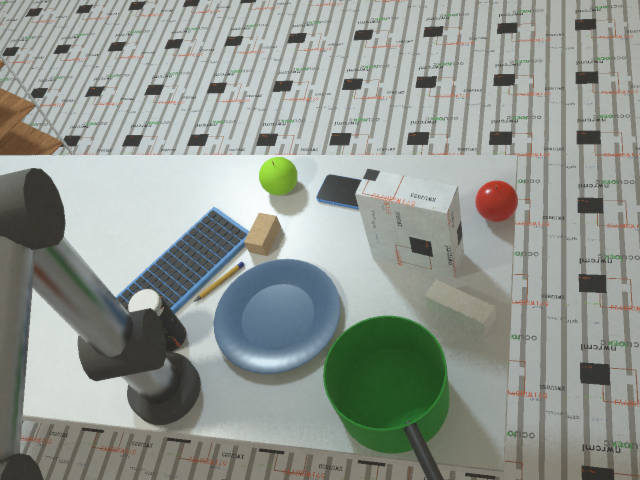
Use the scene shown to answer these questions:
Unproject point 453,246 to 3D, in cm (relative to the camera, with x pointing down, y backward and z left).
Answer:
(1.2, -129.4, -23.9)

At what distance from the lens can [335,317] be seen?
1.351m

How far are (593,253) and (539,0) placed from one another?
3.816ft

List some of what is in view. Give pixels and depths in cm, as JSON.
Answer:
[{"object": "box", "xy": [262, 234], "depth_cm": 147.0}, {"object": "plate", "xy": [277, 316], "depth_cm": 139.1}]

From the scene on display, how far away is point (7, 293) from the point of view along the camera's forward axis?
2.847ft

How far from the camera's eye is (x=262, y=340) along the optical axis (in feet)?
4.487

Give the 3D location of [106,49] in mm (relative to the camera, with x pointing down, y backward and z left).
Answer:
(-834, -3157, 934)

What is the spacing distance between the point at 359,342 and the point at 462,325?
0.634ft

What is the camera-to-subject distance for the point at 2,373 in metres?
0.850

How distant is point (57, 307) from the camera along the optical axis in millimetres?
1028

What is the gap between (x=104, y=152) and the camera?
2.775 m

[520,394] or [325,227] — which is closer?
[325,227]

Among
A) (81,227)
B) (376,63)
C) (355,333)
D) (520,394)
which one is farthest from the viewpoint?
(376,63)

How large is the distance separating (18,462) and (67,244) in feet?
0.958

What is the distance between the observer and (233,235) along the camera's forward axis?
151.3 cm

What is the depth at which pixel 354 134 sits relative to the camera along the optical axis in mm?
2553

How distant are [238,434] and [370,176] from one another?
20.15 inches

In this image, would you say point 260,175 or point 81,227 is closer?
point 260,175
